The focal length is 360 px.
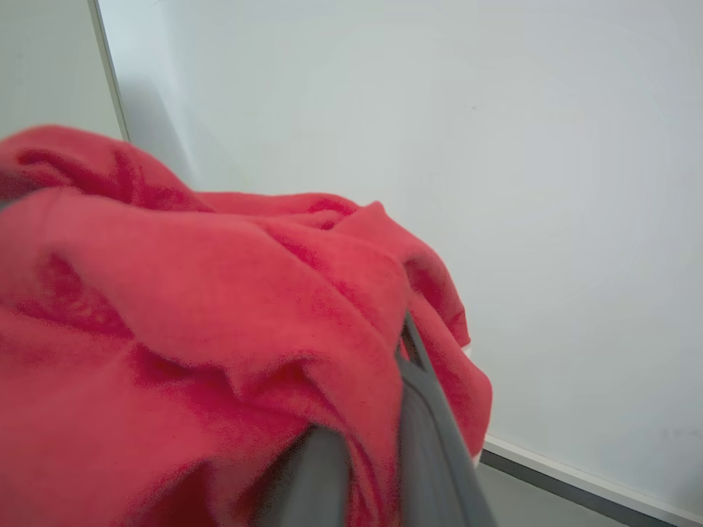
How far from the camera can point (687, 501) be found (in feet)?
1.396

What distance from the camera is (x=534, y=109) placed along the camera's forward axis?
0.416 meters

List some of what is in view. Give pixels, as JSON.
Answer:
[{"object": "red cloth", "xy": [172, 308]}]

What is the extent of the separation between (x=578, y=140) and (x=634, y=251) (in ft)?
0.478

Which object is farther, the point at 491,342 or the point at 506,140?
the point at 491,342

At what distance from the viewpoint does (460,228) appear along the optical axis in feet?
1.727

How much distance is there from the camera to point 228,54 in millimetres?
720

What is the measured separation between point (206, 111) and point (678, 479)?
3.556ft

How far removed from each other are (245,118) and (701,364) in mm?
841

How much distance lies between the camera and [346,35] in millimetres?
546

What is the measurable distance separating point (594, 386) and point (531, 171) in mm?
319

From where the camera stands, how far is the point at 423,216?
56.0cm

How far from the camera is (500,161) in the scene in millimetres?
459

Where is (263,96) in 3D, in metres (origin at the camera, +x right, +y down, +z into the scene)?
(-0.163, -0.310, 0.700)

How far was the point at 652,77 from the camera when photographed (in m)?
0.336

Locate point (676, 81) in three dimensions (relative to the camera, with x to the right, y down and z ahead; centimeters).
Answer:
(31.8, -18.1, 32.5)

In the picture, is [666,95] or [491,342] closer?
[666,95]
